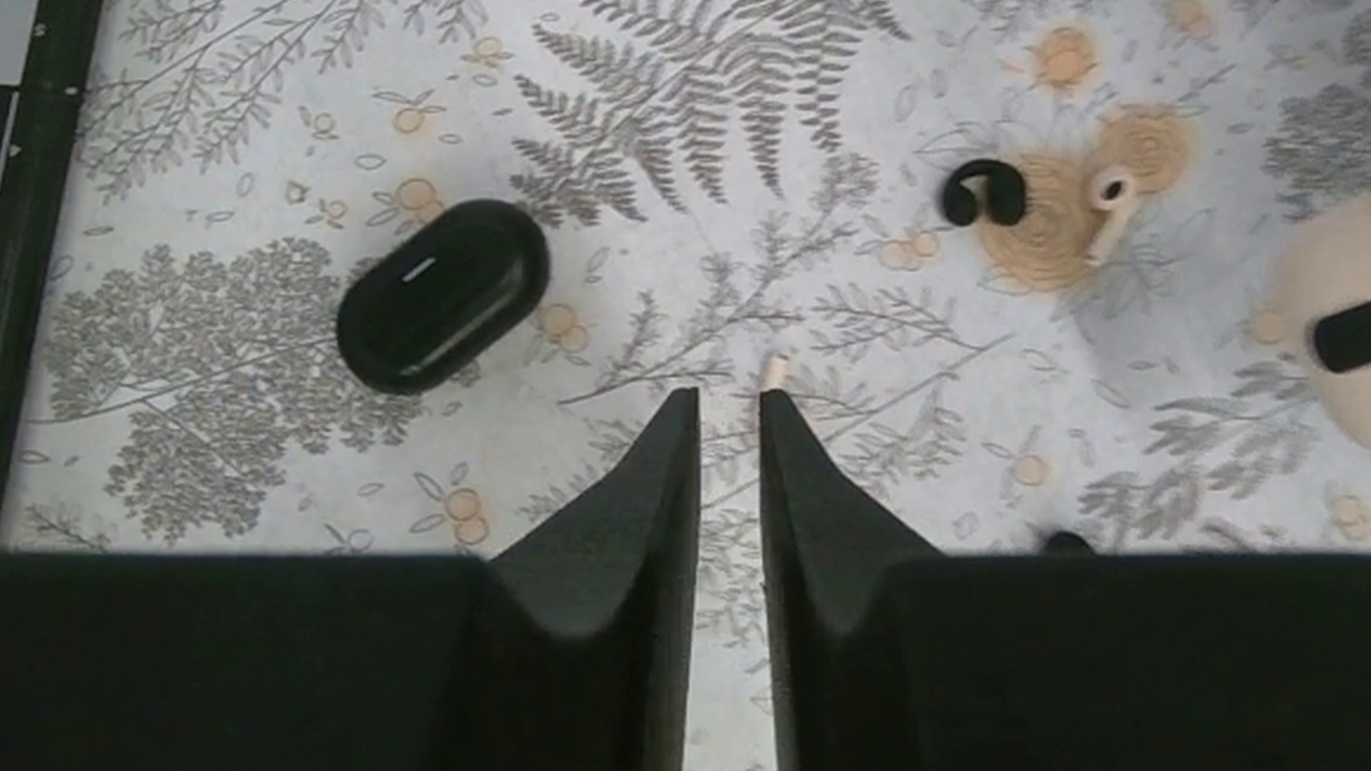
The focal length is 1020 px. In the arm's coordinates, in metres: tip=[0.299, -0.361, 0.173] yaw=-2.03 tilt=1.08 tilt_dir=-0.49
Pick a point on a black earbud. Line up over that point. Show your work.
Black earbud: at (1004, 180)
Spot straight below the gripper: (710, 443)
Gap right in the picture ~ 0.089 m
Gap up in the picture ~ 0.080 m
Picture right, in the arm's axes = (cos(yaw), sin(yaw)) = (cos(-2.03), sin(-2.03)) = (-0.443, -0.896)
Picture up, in the arm's axes = (-sin(yaw), cos(yaw)) = (0.896, -0.443)
Move = gap right * picture right + gap up * picture up = 0.089 * (-0.443, -0.896) + 0.080 * (0.896, -0.443) = (0.032, -0.115) m
Target = tip + move = (0.299, -0.361) + (0.032, -0.115) = (0.331, -0.476) m
Distance to move = sqrt(0.032**2 + (-0.115)**2) = 0.119 m
Lined up already (within 0.02 m)? 0.119 >= 0.02, so no
